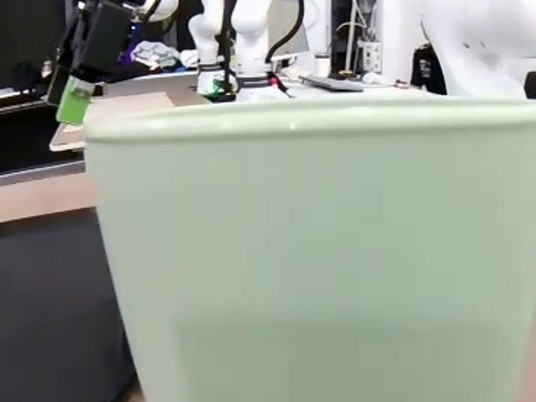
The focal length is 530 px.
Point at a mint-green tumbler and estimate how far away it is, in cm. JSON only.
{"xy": [324, 260], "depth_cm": 6.3}
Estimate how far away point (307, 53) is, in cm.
286.3
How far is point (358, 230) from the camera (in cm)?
6.1
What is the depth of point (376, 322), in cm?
6.7
